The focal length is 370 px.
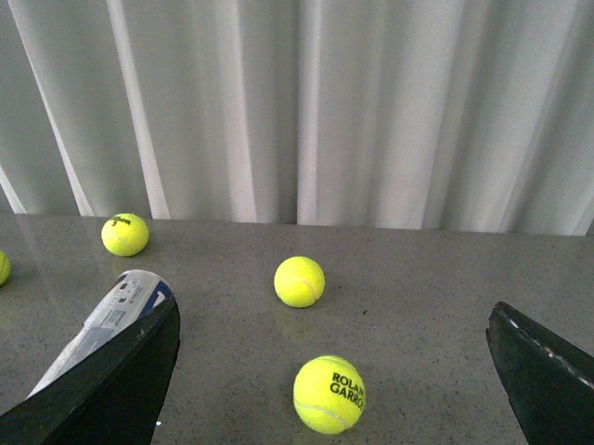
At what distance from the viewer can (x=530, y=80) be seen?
54.4 centimetres

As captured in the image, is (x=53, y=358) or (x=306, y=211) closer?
(x=53, y=358)

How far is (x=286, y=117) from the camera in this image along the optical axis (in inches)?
24.38

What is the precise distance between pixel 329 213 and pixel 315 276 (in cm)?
22.9

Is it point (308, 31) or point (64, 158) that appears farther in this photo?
point (64, 158)

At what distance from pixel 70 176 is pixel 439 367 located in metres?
0.669

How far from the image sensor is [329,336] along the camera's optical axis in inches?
17.95

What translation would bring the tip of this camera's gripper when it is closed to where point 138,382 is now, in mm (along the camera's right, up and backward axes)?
(-42, -11, 21)

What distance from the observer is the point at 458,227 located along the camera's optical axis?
2.359ft

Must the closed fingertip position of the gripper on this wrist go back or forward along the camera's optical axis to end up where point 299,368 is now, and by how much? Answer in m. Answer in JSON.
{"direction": "forward", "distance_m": 0.315}

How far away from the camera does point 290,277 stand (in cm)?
47.2

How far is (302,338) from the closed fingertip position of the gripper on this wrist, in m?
0.372

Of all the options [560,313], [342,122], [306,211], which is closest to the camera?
[560,313]

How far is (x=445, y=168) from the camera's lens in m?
0.655

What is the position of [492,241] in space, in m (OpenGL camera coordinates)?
(0.345, -0.026, -0.652)

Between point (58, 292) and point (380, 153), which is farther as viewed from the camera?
point (380, 153)

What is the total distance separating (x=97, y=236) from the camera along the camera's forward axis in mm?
649

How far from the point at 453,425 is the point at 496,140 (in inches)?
18.07

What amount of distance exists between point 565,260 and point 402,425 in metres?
0.440

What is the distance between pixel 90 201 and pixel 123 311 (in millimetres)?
389

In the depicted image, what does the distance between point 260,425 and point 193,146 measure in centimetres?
47.6

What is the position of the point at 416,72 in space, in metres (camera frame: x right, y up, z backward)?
(0.178, 0.232, -0.552)

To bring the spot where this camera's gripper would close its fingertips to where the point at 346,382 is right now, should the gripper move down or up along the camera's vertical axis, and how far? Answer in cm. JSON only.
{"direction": "down", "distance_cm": 11.7}

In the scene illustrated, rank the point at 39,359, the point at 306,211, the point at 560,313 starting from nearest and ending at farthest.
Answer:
1. the point at 39,359
2. the point at 560,313
3. the point at 306,211

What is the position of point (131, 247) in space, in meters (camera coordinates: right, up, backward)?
(-0.261, -0.033, -0.577)

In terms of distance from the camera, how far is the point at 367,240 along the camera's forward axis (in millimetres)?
650

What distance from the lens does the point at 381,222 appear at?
703mm
